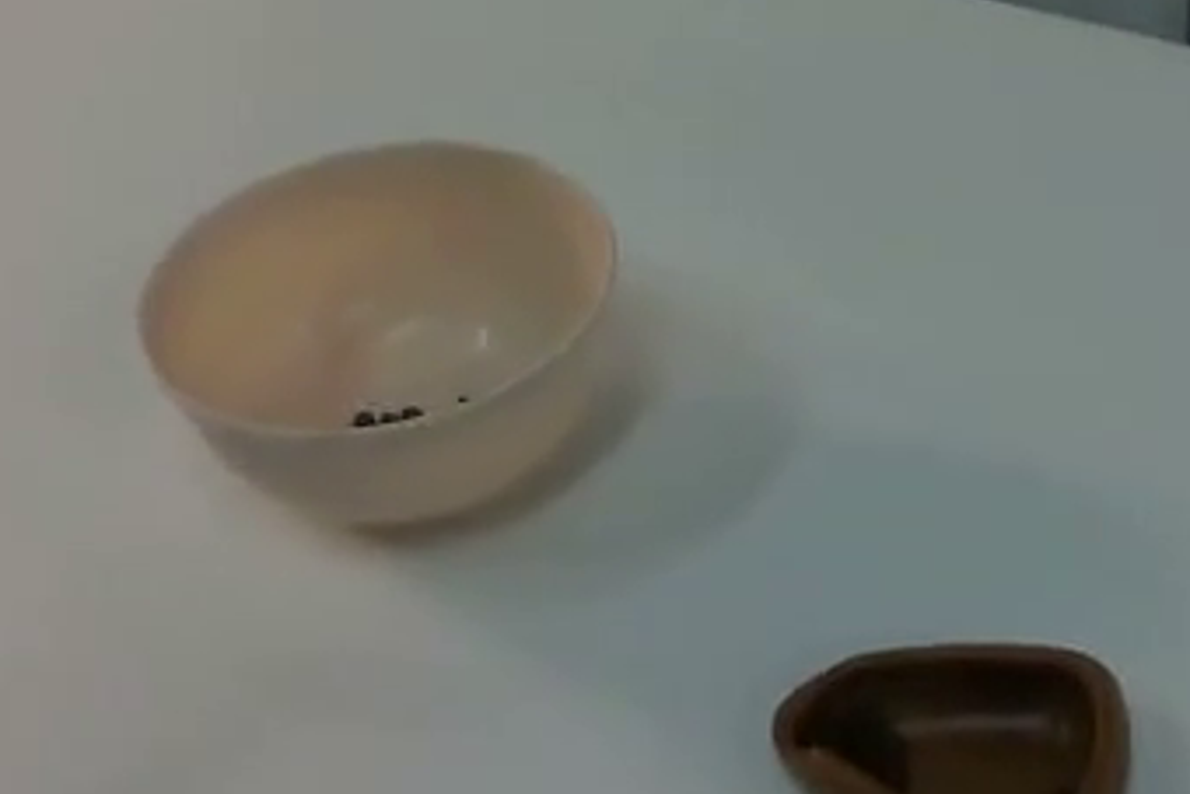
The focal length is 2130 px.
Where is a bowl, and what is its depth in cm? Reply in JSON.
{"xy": [379, 327], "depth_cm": 72.0}
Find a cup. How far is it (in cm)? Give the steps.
Location: (957, 757)
Endpoints: (789, 771), (1128, 771)
Size in the image = 1128 - 789 = 339 px
Actual size: about 8.9 cm
Depth = focal length * actual size / size in the image = 2130 * 8.9 / 339 = 55.9 cm
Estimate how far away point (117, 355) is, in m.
0.744
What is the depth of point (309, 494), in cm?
63.4
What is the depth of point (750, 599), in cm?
63.5
